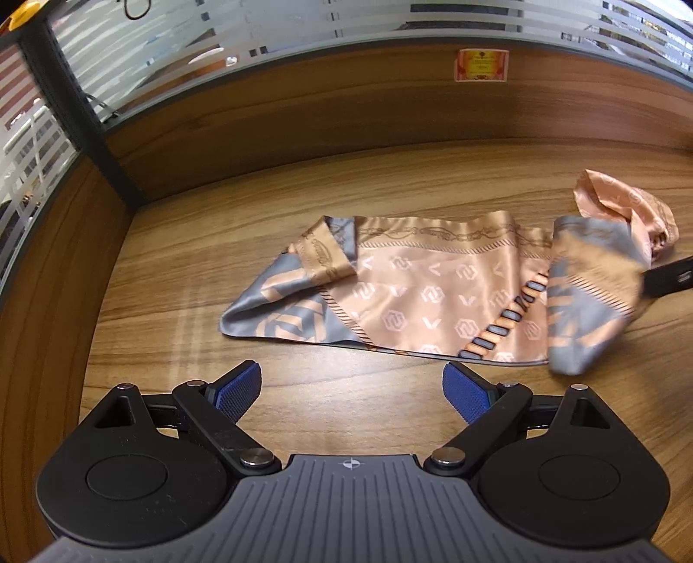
How far is the point at <247, 389> located from the point at <416, 431>? Use centimetres.

12.8

what's the real distance the point at <470, 133> to the point at <374, 417>
Use centimetres.

33.6

How much greater is the camera distance to the point at <480, 81> than to the point at <374, 417>? Use centimetres.

8.2

Which one is more distant from the lens: the point at <170, 158> or the point at <247, 389>?

point at <170, 158>

Relative to the point at <416, 431>, how far back does the point at <470, 133> sit? Use centimetres.

15.0

